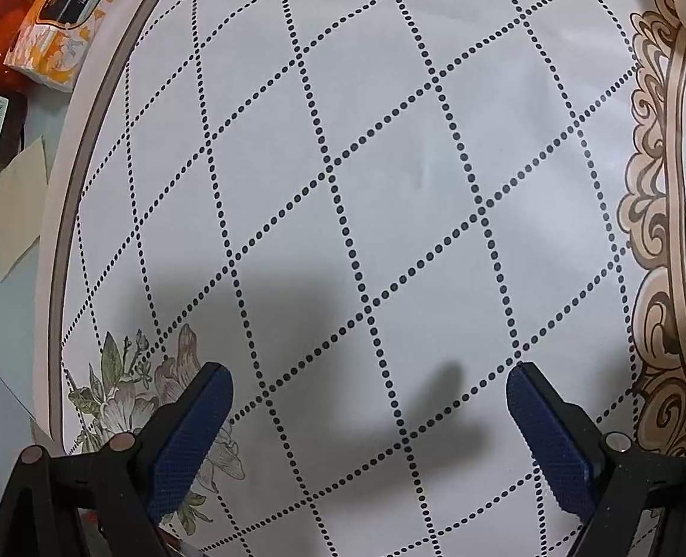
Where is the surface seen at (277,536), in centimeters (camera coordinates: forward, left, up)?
(17.0, 4.0, -14.8)

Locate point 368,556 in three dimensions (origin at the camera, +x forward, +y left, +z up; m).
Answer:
(0.158, -0.011, -0.153)

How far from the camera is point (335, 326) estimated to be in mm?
156

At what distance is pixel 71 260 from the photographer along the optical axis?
0.639 ft

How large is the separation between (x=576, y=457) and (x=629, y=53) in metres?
0.190

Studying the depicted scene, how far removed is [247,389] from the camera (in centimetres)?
16.7

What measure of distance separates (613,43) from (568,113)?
59mm

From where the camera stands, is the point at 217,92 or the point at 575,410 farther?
the point at 217,92

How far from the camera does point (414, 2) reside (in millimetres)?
141

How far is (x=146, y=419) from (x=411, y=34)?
0.252 m

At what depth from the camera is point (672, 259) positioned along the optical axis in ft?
0.393

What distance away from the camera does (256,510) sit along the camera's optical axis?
0.171m

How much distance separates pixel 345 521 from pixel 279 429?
2.43 inches

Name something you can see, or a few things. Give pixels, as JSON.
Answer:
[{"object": "tissue pack", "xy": [72, 6]}]

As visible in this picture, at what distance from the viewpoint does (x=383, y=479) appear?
0.155m

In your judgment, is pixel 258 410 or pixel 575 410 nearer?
pixel 575 410

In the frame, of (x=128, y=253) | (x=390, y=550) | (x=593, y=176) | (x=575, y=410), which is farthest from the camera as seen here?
(x=128, y=253)

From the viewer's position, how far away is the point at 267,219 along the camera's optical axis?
0.161m
